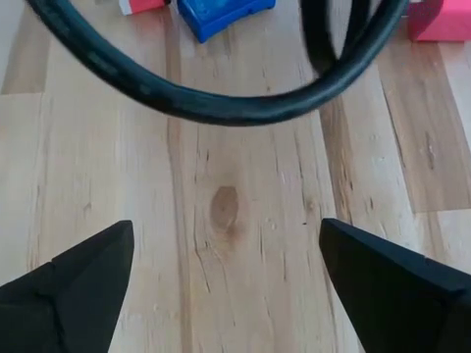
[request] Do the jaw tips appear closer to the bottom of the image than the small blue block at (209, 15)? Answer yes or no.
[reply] Yes
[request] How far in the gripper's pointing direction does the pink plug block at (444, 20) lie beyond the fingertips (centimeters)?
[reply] 12.0 centimeters
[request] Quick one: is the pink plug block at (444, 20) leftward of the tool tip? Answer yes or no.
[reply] No
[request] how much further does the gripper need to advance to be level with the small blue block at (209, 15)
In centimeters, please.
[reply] 13.9 centimeters
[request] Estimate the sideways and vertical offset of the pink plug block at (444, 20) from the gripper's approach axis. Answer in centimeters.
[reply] Right 13.8 centimeters, then up 7.9 centimeters
